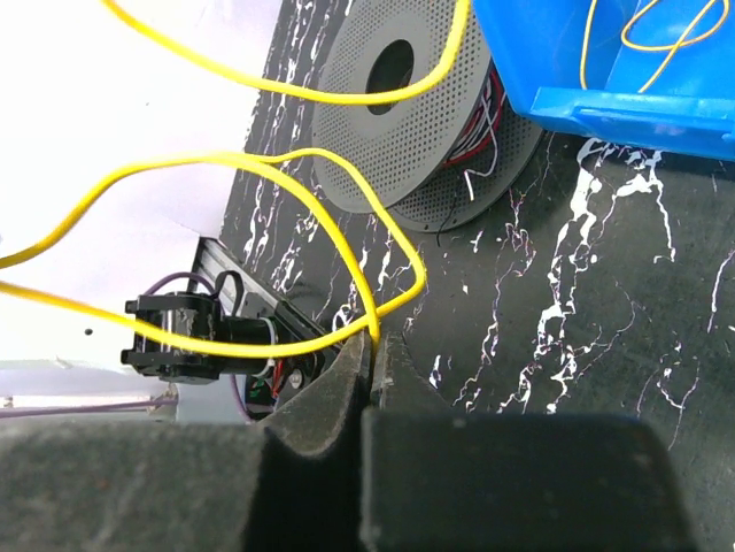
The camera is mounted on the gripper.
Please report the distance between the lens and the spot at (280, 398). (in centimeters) 54
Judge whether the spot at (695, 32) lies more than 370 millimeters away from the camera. No.
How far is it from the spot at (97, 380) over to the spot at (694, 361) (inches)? 32
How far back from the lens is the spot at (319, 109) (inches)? 17
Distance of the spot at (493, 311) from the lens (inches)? 13
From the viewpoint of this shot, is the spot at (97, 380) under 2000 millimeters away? Yes.
